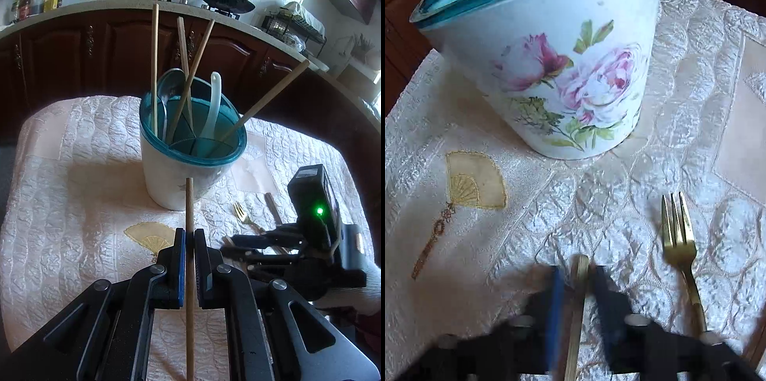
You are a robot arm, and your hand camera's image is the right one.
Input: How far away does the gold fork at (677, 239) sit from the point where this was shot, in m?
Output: 0.115 metres
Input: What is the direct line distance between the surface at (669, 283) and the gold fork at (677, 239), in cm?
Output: 2.3 centimetres
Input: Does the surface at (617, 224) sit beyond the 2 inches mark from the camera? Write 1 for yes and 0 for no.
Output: 1
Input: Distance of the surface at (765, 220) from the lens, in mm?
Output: 108 millimetres
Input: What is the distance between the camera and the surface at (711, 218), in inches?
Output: 4.6 inches
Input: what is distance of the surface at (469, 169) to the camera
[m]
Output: 0.163 metres
